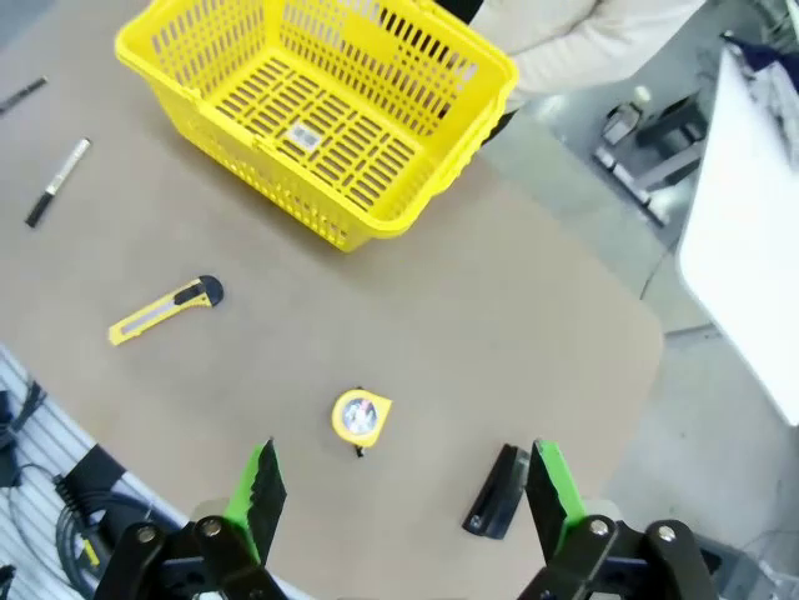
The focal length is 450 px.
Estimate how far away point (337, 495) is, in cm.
48.1
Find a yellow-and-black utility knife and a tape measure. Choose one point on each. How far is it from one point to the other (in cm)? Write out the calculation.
Yellow-and-black utility knife: at (201, 293), depth ≈ 47.1 cm
Tape measure: at (358, 409), depth ≈ 48.6 cm
Difference in the image plane ≈ 21.7 cm
Depth difference = 48.6 - 47.1 = 1.5 cm
Straight-line distance = √(difference in the image plane² + depth difference²) = √(21.7² + 1.5²) = 21.8 cm
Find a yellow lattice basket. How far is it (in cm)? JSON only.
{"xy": [347, 106], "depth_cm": 56.7}
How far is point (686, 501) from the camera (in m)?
1.69
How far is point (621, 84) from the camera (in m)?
2.03
